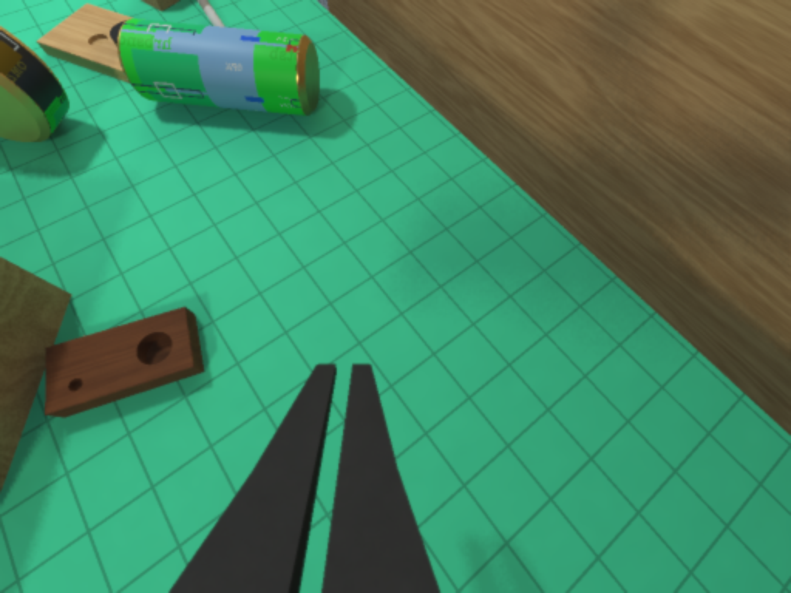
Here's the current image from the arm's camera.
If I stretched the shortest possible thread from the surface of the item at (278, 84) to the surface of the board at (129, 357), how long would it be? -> around 16 centimeters
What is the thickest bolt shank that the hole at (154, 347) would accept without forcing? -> around 2 centimeters
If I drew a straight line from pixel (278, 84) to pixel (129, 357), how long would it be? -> around 20 centimeters
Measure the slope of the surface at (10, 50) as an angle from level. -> around 61 deg
